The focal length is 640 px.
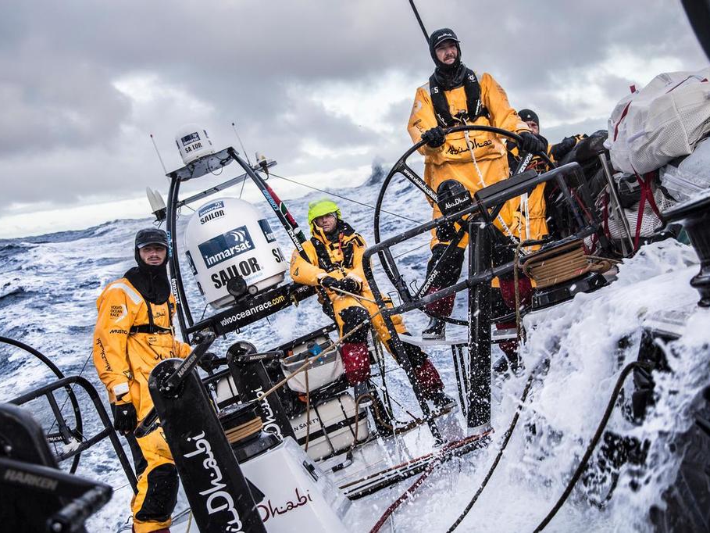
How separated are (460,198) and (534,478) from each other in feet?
4.80

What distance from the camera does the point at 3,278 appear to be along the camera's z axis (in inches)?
492

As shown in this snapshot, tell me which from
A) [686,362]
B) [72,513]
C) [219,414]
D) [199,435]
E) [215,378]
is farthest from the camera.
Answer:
[215,378]

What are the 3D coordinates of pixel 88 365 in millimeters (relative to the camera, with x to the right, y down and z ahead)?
(-3664, 1359, 8809)

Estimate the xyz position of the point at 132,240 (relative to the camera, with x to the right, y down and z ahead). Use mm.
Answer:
(-5377, -632, 15481)

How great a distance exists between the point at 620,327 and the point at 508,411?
99 cm

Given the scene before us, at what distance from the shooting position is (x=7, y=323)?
10.4 m

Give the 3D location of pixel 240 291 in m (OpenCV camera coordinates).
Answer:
(-0.92, 0.20, 5.19)

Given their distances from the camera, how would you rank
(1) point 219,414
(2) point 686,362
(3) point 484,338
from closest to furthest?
(2) point 686,362, (1) point 219,414, (3) point 484,338

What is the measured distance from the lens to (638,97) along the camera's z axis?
4.30 m

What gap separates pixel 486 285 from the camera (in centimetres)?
324

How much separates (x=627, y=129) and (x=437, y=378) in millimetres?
2127

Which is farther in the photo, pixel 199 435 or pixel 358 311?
pixel 358 311

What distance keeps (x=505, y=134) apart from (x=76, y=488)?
3.15 meters

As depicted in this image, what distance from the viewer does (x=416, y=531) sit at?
117 inches

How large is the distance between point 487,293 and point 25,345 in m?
2.99

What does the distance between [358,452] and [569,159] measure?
2992 millimetres

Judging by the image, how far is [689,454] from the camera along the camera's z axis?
1.56m

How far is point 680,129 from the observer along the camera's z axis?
3.86m

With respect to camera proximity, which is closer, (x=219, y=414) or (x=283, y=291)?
(x=219, y=414)

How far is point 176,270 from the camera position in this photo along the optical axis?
5.86m

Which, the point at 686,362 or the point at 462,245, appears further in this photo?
the point at 462,245

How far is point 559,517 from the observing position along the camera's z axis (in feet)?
7.69
